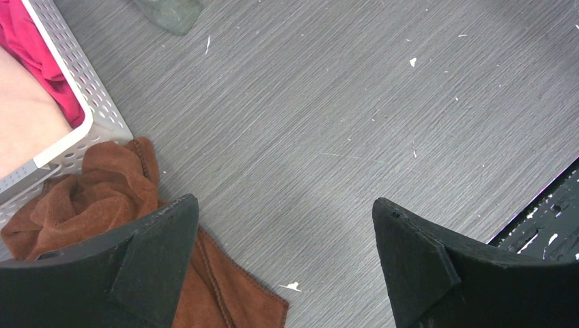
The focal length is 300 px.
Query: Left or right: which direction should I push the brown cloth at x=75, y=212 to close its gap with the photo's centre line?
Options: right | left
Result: right
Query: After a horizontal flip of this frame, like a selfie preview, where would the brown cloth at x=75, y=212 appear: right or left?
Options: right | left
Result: right
